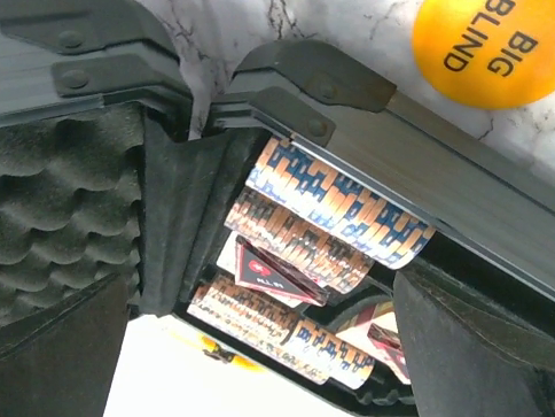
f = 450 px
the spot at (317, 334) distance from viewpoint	33.4 centimeters
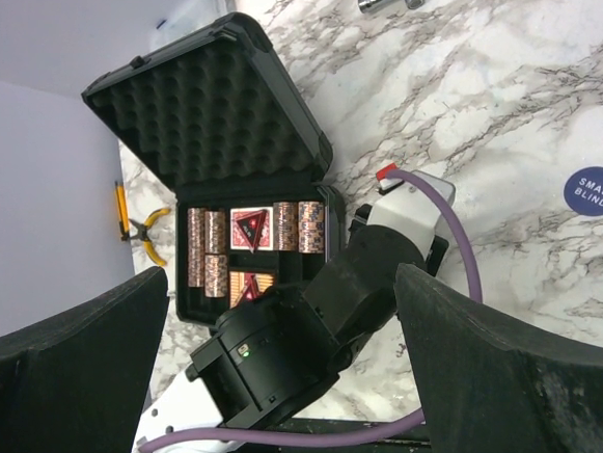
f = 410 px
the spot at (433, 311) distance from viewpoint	10.7 centimeters
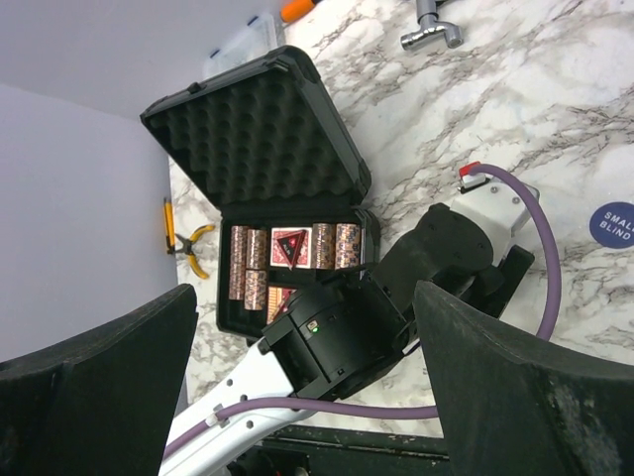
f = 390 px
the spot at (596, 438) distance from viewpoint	5.5 centimeters
